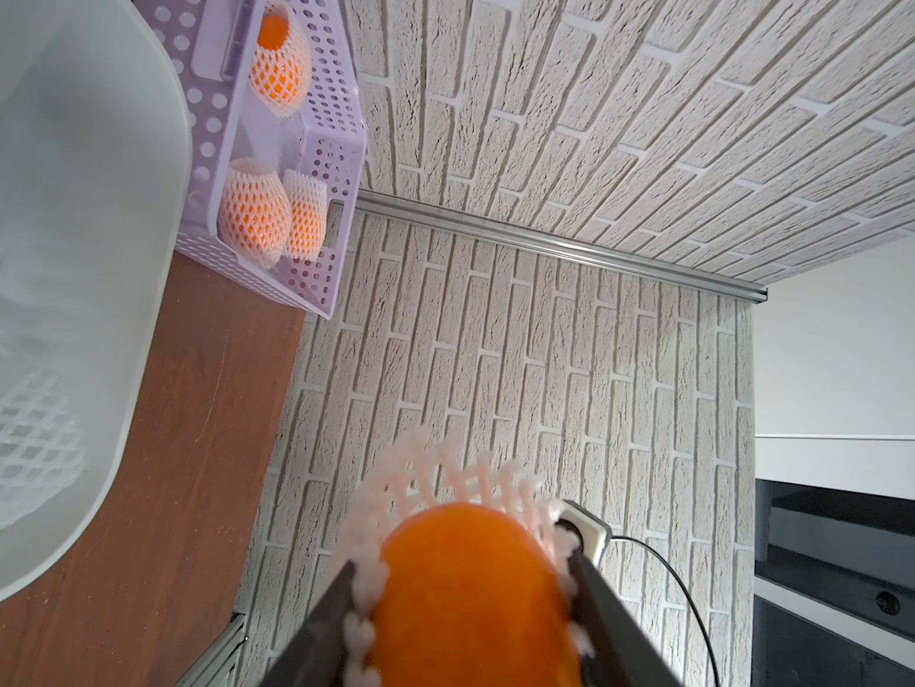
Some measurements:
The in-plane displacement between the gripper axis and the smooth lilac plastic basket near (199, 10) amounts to 16.8 centimetres to the left and 14.8 centimetres up.
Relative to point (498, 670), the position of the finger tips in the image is higher.
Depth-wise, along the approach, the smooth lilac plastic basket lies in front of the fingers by 24.8 centimetres.
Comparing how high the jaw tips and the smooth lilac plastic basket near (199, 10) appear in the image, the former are lower.
